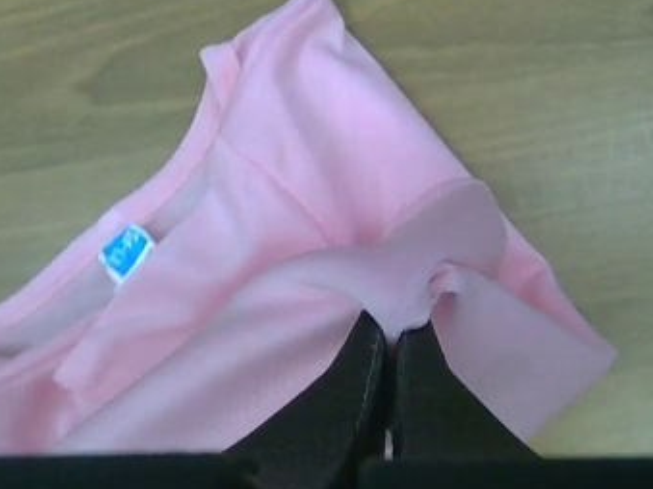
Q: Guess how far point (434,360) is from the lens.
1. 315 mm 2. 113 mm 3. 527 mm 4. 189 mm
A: 2.
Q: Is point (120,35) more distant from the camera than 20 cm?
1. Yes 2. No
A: 1.
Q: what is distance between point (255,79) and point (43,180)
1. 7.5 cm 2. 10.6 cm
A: 2.
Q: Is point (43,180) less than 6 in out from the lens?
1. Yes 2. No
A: 2.
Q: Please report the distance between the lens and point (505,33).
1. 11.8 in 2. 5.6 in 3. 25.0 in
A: 1.
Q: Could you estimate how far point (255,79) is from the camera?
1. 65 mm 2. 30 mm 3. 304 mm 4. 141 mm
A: 3.
